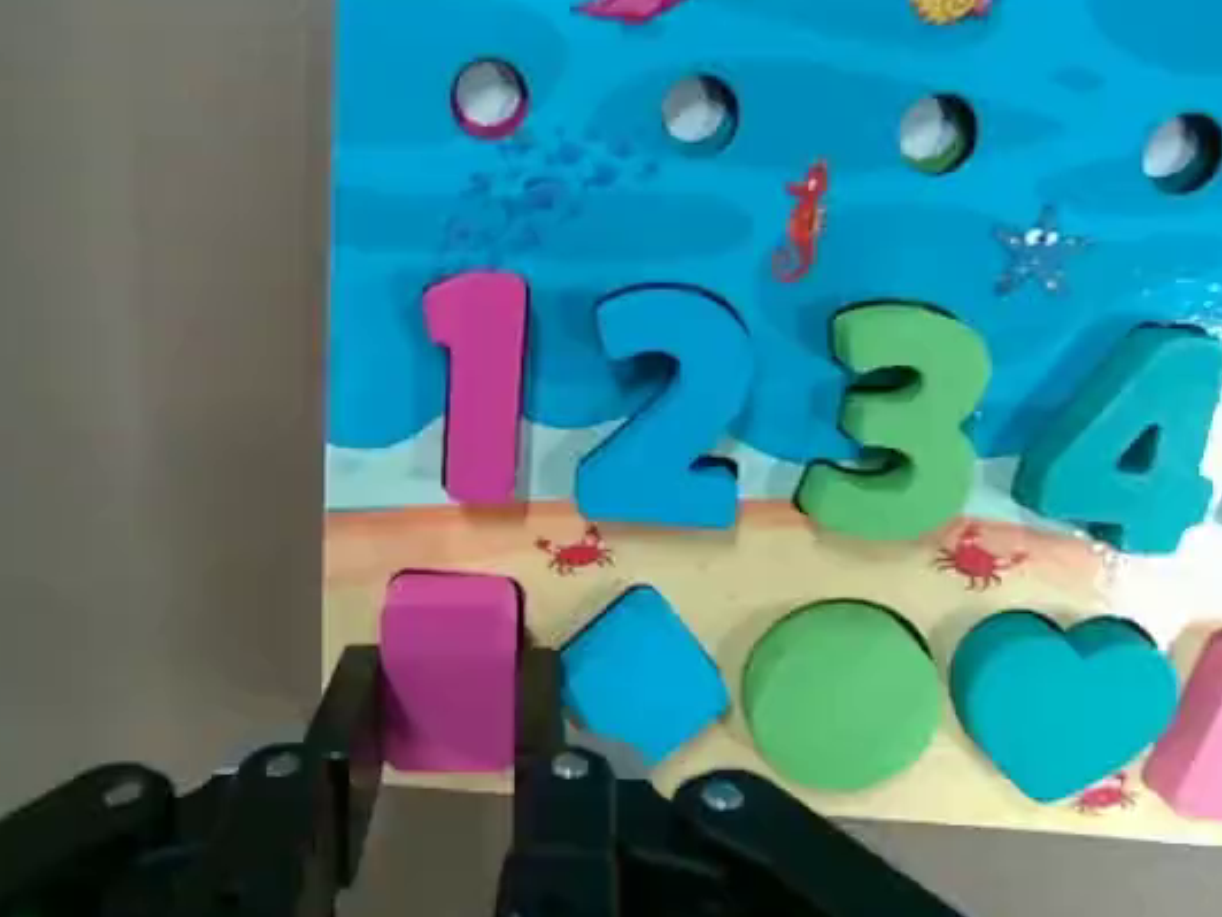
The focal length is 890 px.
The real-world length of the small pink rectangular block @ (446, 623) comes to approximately 3.3cm.
